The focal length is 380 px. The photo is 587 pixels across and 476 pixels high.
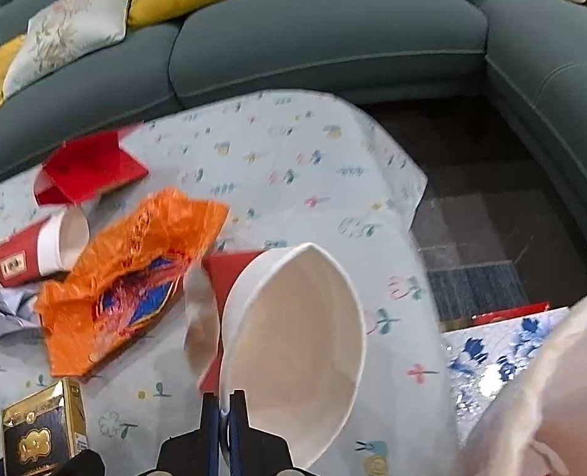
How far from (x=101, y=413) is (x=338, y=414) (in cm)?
13.9

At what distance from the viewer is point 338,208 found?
0.26 meters

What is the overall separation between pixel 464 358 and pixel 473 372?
20 millimetres

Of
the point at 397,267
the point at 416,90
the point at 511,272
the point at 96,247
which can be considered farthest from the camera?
the point at 416,90

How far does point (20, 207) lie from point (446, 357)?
43.4cm

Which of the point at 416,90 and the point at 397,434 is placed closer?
the point at 397,434

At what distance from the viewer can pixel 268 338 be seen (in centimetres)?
15.2

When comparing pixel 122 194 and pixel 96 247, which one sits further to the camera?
pixel 122 194

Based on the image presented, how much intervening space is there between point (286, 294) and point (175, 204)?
13.2cm

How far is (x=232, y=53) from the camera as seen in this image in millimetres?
709

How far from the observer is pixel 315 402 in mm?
151

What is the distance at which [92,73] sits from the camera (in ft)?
2.46

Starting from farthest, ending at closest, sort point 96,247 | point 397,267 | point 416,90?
point 416,90 → point 96,247 → point 397,267

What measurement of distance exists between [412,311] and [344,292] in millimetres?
70

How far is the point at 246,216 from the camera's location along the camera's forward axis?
0.882 feet

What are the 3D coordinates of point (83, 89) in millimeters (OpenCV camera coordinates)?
(-443, -358, 729)

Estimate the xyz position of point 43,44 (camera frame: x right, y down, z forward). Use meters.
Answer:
(-0.634, -0.579, 0.799)

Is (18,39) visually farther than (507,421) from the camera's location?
Yes

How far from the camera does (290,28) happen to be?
2.304ft

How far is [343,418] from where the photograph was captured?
145 mm

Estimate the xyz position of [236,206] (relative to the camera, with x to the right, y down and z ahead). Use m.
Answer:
(-0.041, -0.023, 0.277)

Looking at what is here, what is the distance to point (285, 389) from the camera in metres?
0.15

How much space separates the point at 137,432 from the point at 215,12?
0.91m
